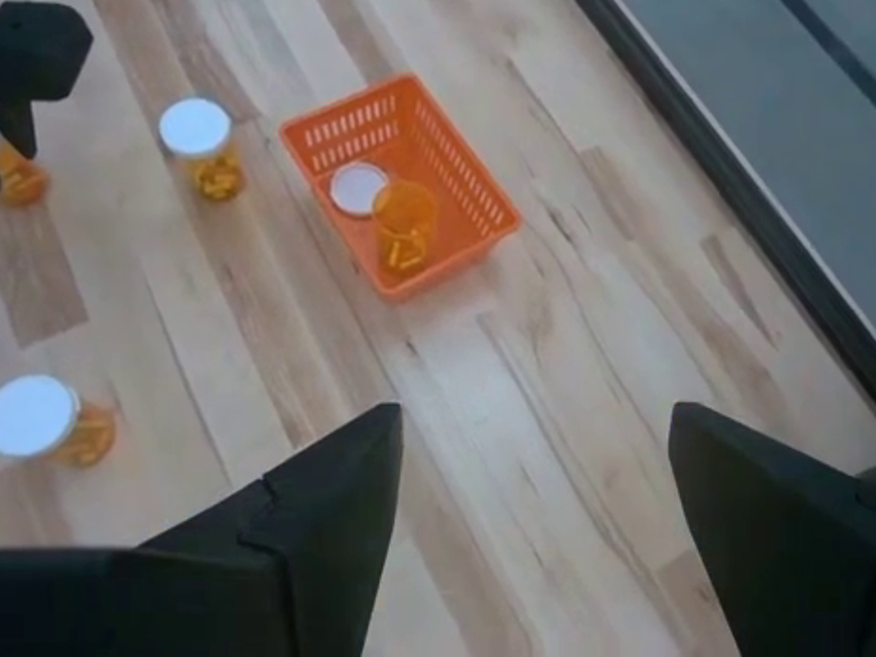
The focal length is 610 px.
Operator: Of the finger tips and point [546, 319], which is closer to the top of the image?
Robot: Point [546, 319].
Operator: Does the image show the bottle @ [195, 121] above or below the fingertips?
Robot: Above.
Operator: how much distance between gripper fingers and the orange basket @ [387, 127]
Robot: About 41.9 centimetres.
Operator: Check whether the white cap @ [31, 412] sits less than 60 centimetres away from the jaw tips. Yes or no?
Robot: Yes.
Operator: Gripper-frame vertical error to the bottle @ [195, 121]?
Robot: 3.7 centimetres up.
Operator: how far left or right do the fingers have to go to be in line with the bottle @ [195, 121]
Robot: 20.5 centimetres to the left.
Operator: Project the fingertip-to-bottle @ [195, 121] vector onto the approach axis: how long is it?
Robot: About 33.7 centimetres.
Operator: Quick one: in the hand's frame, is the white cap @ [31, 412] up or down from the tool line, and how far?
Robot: 10.8 centimetres down.
